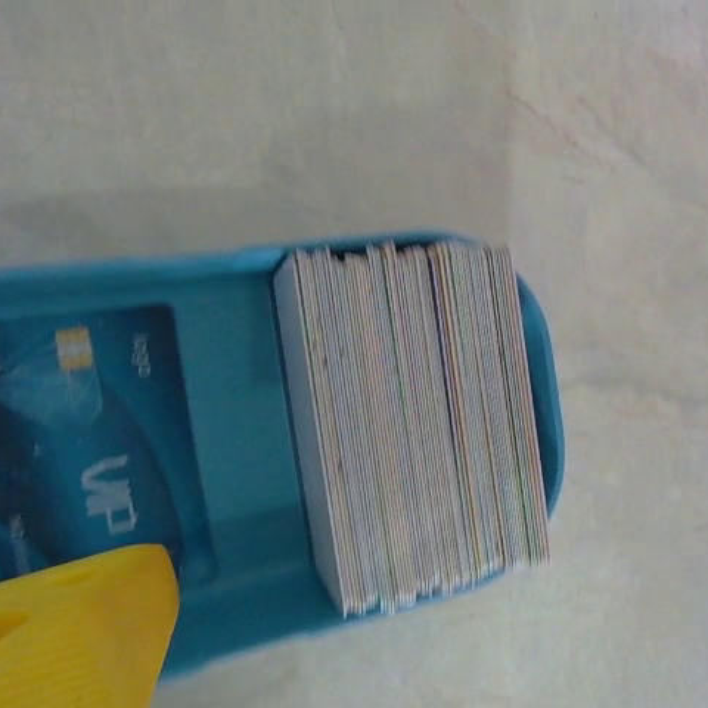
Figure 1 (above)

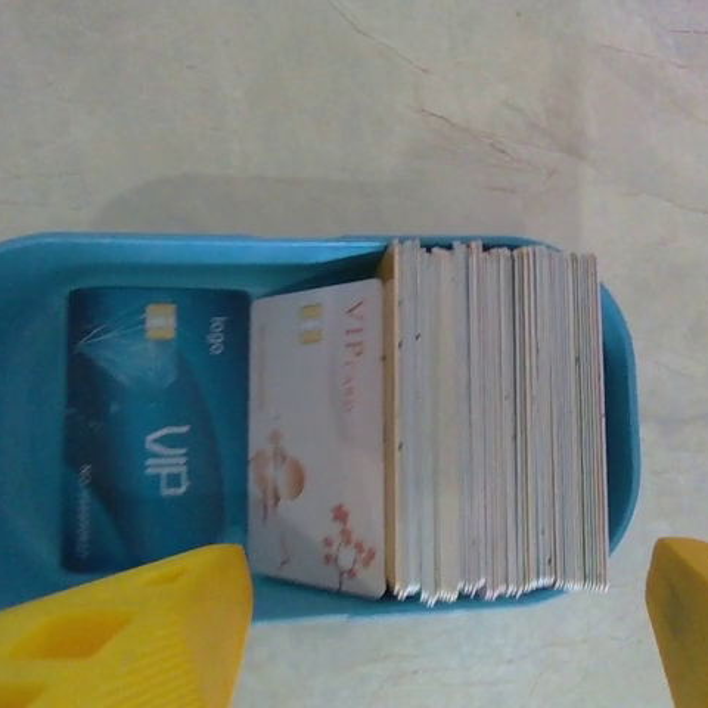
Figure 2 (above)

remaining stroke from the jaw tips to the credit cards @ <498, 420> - 52 mm
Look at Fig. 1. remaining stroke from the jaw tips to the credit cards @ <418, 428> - 49 mm
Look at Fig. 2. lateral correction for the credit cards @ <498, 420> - Right
